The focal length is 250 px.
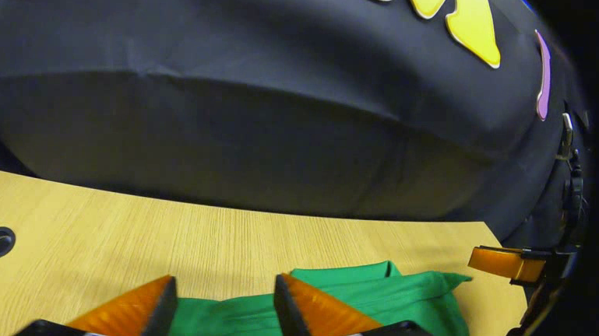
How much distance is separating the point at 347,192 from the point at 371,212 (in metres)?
0.075

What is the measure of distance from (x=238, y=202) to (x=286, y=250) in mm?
97

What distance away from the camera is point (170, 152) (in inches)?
9.97

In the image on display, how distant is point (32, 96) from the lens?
6.09 inches

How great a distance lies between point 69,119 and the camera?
0.632ft

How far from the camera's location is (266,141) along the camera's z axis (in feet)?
0.896

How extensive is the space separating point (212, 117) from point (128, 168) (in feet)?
0.426

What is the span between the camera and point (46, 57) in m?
0.141

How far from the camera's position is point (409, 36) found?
0.240 metres

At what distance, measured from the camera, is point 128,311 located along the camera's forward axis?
0.076 metres

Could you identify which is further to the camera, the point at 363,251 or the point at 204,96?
the point at 363,251

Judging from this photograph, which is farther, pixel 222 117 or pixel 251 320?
pixel 222 117

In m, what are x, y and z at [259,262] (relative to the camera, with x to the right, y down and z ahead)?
(-0.038, 0.114, 0.244)

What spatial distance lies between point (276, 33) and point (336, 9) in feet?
0.248

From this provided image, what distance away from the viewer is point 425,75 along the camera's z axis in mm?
267

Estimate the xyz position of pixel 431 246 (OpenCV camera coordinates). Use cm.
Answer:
(23.9, 14.2, 36.9)

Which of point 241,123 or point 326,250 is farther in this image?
point 326,250

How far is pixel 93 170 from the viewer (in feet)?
0.779

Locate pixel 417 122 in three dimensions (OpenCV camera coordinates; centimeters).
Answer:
(16.1, -6.8, 30.1)

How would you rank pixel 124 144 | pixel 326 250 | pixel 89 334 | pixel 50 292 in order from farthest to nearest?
pixel 326 250 → pixel 124 144 → pixel 50 292 → pixel 89 334

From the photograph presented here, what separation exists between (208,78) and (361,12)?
18.9cm

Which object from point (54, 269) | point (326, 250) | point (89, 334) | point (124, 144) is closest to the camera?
point (89, 334)

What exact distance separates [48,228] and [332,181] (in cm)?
36.0
